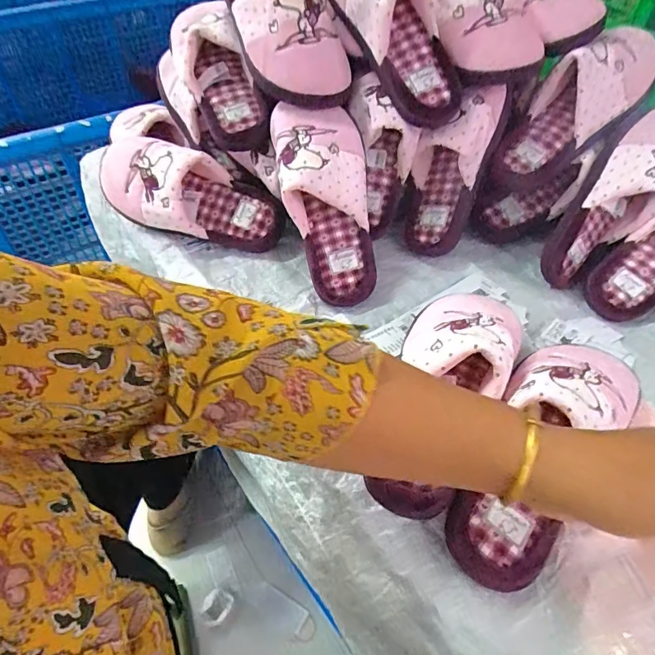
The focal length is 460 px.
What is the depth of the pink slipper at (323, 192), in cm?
52.7
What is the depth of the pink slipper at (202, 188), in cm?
56.3
